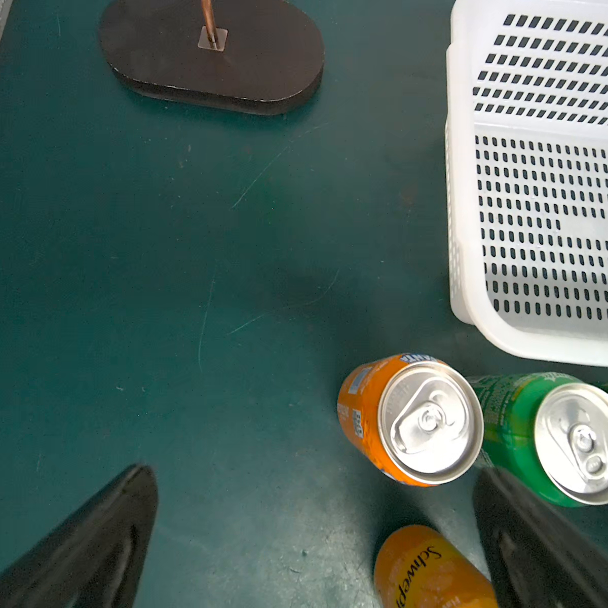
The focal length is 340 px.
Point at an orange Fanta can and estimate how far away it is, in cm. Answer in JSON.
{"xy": [410, 414], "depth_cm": 16.8}
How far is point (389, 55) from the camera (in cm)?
36.2
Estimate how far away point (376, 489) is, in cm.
26.5
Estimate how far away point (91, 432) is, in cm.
26.2
